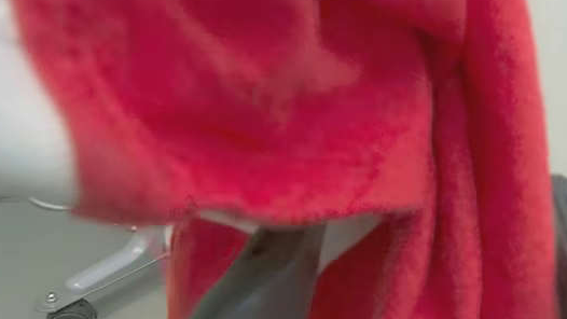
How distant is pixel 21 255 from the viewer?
106.2 centimetres

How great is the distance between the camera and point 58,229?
1.150 m

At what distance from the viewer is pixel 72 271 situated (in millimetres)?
1022

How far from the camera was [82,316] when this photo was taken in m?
0.859

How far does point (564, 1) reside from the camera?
0.473 metres
